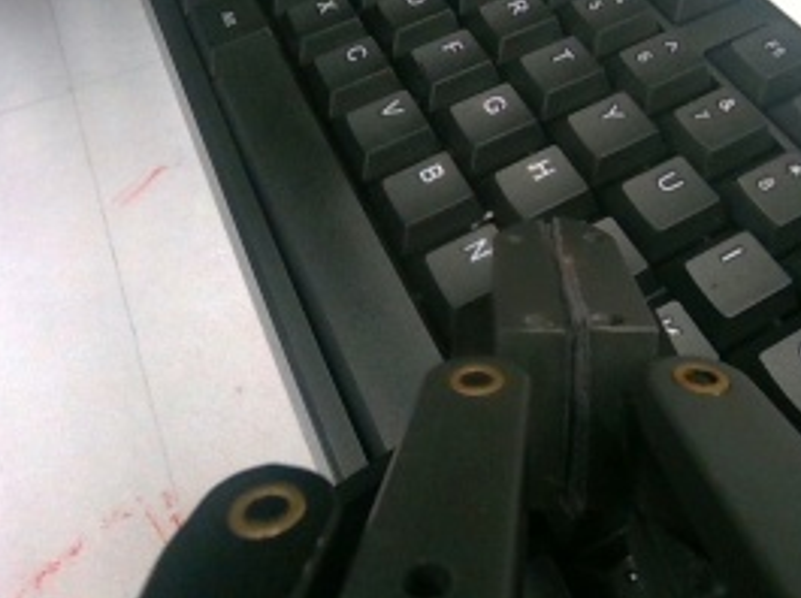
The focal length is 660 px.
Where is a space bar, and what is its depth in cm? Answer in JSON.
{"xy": [370, 333], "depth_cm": 11.0}
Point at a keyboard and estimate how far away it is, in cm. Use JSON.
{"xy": [479, 58], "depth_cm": 14.0}
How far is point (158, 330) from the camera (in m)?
0.131
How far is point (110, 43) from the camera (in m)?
0.173
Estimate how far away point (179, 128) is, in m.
0.158
